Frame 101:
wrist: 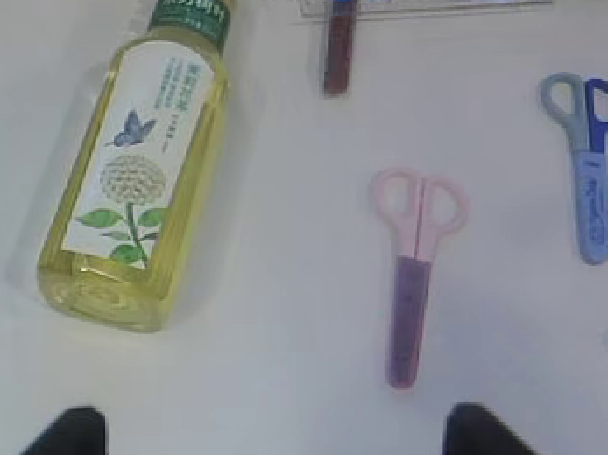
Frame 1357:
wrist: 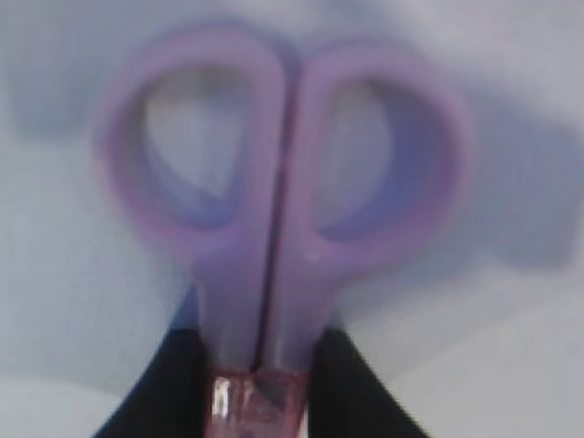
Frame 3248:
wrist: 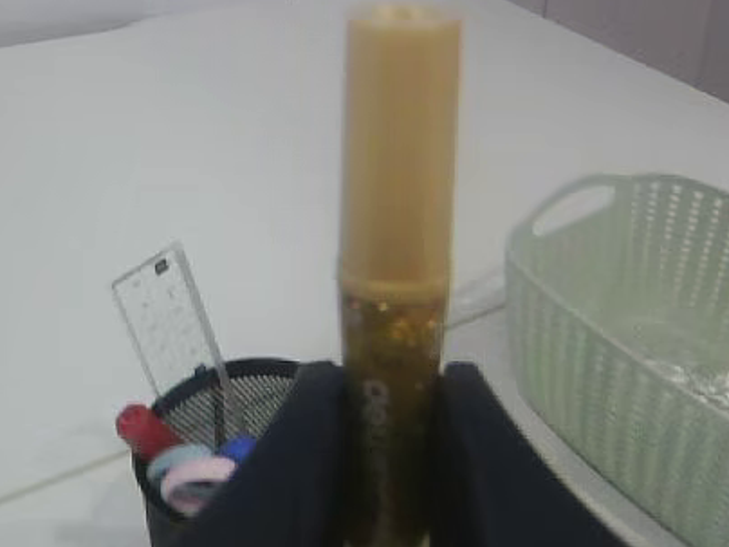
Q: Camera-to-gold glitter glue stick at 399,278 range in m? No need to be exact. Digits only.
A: 0.10
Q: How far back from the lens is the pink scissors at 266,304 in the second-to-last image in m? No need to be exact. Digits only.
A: 0.11
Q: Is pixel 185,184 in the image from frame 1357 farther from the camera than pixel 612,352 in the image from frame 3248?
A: no
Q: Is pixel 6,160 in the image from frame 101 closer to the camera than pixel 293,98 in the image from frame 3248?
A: yes
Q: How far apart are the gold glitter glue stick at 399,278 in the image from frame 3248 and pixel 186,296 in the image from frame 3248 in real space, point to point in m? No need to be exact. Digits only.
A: 0.23
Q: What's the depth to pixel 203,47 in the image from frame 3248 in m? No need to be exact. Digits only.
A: 0.89
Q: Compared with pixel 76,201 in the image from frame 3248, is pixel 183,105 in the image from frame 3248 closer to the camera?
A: no
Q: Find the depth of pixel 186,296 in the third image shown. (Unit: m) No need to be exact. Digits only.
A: 0.33
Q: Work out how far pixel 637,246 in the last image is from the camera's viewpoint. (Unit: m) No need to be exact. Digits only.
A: 0.53
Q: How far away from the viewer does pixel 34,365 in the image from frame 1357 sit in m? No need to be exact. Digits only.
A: 0.12
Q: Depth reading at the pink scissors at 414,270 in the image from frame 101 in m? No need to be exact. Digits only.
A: 0.45
